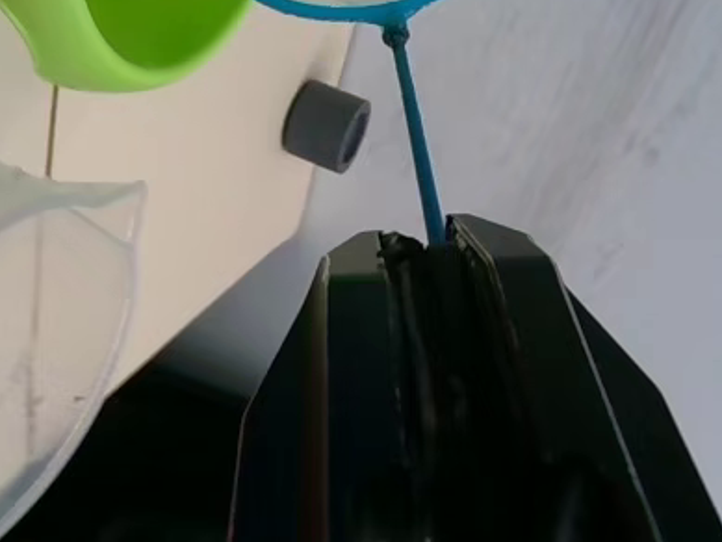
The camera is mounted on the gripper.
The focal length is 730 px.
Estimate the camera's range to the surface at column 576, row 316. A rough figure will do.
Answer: About 3 in.
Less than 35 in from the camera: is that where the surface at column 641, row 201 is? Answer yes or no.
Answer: Yes.
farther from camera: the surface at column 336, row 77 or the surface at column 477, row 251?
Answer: The surface at column 336, row 77.
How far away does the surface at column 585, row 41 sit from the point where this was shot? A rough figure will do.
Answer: About 22 in.
